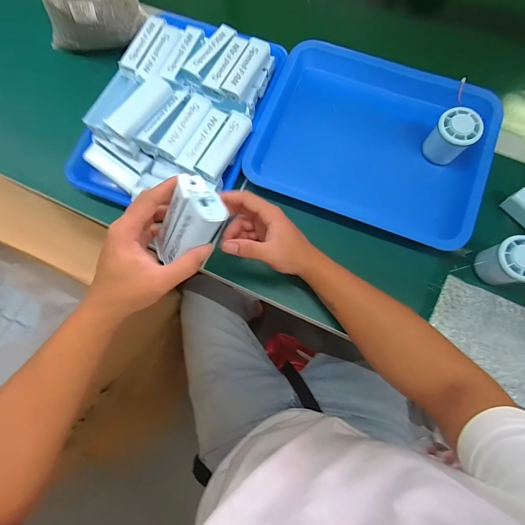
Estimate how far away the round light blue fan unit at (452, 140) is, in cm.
43.7
